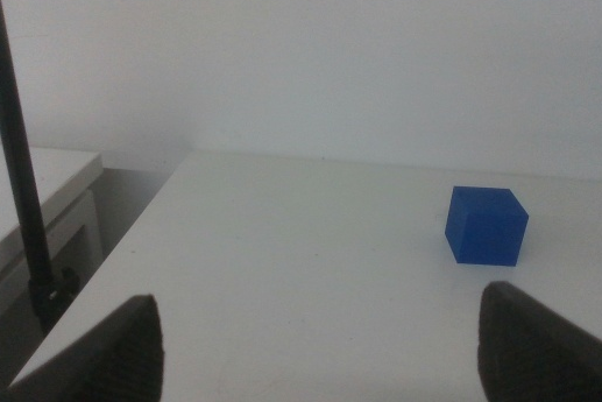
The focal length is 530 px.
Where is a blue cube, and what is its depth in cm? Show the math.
Location: (486, 226)
Endpoints: (446, 223), (525, 228)
Size in the image = √((525 − 446)² + (228 − 223)²) = 79 px
Real size ≈ 7.1 cm
Depth = focal length × real size ÷ size in the image = 530 × 7.1 ÷ 79 = 47.6 cm
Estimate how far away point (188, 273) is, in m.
0.439
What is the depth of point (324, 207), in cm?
55.3
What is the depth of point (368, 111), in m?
0.626
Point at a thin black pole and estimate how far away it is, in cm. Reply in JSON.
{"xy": [16, 157], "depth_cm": 44.1}
